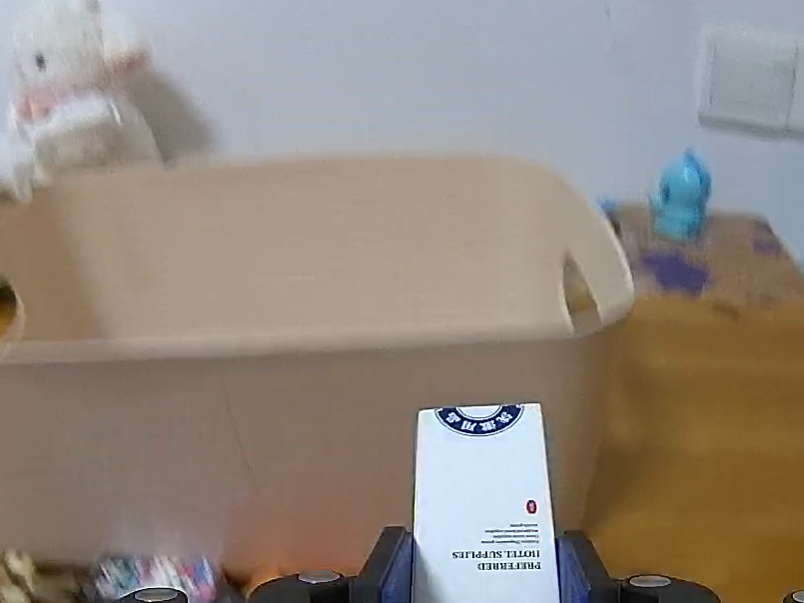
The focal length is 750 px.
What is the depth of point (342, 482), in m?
0.245
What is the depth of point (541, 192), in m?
0.375
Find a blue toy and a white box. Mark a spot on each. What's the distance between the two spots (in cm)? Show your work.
Blue toy: at (682, 187), depth: about 59.3 cm
White box: at (482, 497), depth: about 14.9 cm
Difference in the image plane: about 24.2 cm
Depth difference = 59.3 - 14.9 = 44.4 cm
Distance = sqrt(difference in the image plane^2 + depth difference^2) = sqrt(24.2^2 + 44.4^2) = 50.6 cm
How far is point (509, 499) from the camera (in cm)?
14.8
